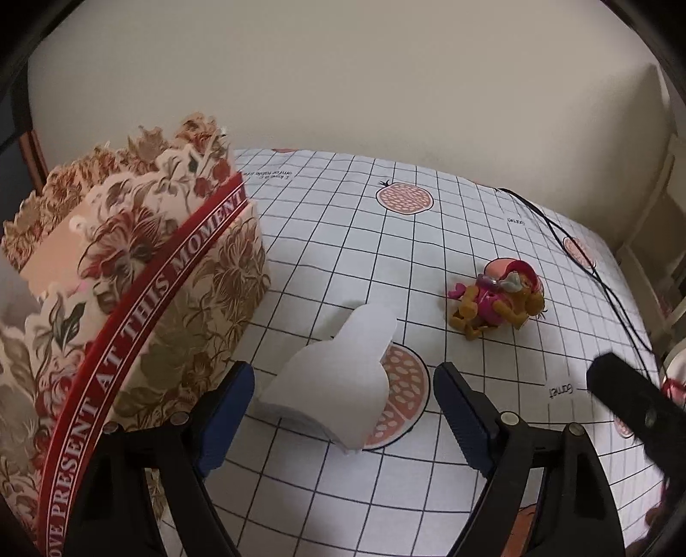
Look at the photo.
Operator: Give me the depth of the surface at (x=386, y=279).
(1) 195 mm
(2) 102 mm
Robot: 1
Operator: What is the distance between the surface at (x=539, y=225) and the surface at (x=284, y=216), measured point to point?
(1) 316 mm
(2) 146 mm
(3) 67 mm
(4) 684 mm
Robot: 1
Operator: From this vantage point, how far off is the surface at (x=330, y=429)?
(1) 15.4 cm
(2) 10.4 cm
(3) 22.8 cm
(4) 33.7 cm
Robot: 2
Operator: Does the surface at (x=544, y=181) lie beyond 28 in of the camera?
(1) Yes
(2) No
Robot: 2
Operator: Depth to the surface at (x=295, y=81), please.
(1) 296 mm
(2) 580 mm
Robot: 1
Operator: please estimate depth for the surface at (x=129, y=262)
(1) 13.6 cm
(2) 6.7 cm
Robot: 2
